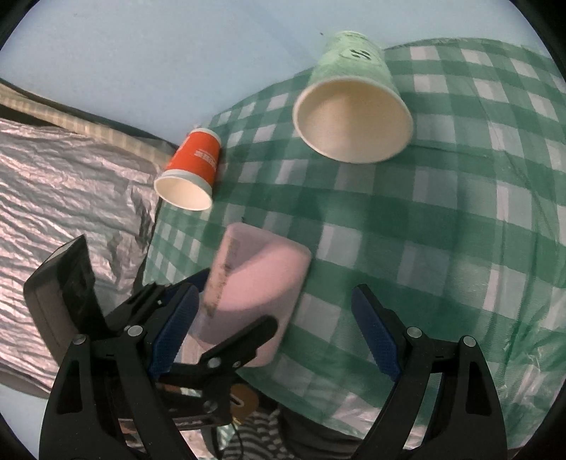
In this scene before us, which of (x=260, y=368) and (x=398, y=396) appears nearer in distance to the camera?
(x=398, y=396)

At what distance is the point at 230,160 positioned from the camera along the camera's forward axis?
305 millimetres

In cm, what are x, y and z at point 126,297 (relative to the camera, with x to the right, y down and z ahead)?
(-44.3, 20.0, 52.6)

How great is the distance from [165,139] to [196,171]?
1.393 ft

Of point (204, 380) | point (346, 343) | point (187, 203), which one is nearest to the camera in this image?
point (204, 380)

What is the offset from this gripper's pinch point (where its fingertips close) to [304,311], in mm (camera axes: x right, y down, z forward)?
(24, 31, 43)

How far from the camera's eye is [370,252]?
150 mm

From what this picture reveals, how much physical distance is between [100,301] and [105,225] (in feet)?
0.75

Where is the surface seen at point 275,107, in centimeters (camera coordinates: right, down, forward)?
(0.1, -17.2, 27.4)

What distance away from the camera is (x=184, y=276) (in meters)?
0.31

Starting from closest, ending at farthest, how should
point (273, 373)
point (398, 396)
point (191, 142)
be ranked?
point (398, 396)
point (273, 373)
point (191, 142)

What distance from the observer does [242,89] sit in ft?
1.06

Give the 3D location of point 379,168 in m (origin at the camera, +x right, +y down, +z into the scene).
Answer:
(0.086, -0.051, 0.160)

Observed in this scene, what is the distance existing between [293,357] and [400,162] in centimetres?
18.5

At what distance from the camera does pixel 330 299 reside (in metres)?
0.16

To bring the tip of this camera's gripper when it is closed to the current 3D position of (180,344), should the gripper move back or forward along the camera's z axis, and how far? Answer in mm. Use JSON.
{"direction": "back", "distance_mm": 47}

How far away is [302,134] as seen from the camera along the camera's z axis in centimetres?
15.6

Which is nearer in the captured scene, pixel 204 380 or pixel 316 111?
pixel 204 380

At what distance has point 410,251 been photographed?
0.13 m

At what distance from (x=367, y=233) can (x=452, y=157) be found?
0.10m

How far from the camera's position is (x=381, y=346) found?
0.07m

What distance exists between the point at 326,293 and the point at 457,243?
107mm

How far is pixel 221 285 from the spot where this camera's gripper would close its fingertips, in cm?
4.0

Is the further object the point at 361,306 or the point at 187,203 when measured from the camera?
the point at 187,203

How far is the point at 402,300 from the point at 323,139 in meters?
0.14

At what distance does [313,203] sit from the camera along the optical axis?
7.65 inches

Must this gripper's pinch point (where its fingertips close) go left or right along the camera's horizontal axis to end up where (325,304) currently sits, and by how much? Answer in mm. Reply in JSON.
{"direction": "right", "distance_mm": 39}
